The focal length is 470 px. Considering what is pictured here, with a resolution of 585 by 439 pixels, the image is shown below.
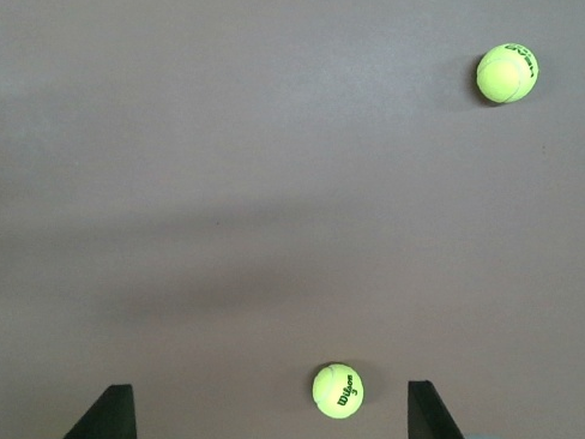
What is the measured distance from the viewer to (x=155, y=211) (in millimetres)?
619

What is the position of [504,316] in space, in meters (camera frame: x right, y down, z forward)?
(0.291, 0.133, 0.628)

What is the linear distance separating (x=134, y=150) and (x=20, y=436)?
0.46 metres

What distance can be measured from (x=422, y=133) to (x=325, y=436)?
0.45 m

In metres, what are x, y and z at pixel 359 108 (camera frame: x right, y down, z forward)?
(0.084, -0.140, 0.585)

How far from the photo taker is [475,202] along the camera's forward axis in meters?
0.60

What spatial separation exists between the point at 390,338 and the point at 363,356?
45 millimetres

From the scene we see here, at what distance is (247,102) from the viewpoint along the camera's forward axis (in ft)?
1.93

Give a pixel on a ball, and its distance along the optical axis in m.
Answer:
[337, 390], 0.598 m

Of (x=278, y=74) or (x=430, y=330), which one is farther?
(x=430, y=330)

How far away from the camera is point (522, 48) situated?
0.52 meters

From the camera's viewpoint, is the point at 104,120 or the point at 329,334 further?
the point at 329,334

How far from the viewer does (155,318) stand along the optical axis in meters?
0.65

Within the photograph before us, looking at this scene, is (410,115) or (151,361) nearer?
(410,115)

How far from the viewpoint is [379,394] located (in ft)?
2.15

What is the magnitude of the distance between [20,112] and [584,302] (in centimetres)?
79.0

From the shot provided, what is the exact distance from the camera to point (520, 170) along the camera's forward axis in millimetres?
591

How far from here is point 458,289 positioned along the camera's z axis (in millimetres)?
623
